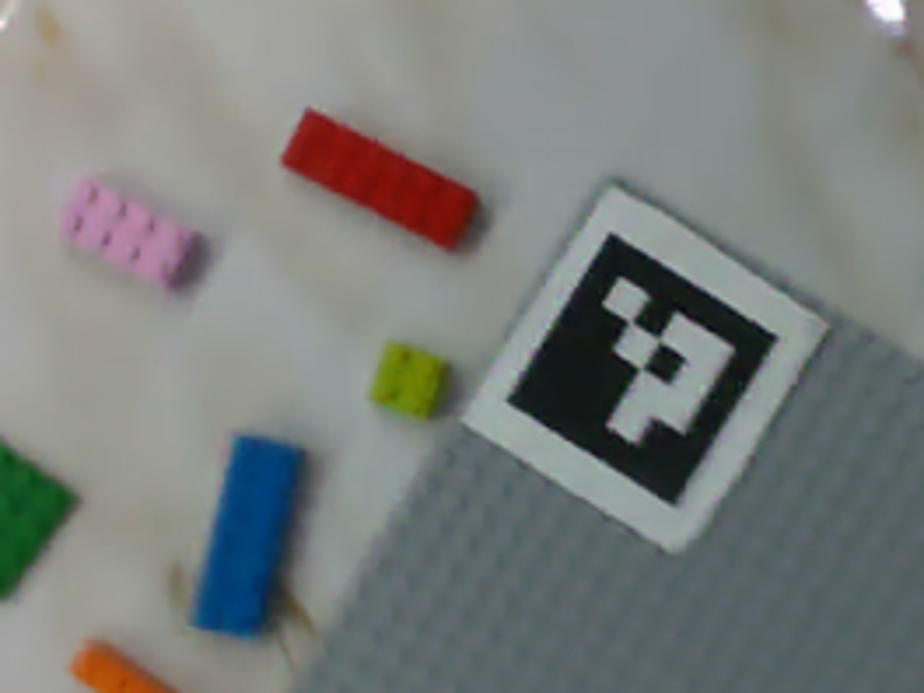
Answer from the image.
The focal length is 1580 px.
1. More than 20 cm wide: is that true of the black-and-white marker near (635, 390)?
No
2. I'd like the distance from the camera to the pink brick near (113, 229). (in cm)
39.4 cm
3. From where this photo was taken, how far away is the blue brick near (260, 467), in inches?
15.4 in
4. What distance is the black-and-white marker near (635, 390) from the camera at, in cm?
39.7 cm
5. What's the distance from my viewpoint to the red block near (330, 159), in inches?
15.5 in
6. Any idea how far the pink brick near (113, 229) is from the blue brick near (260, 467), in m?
0.070 m
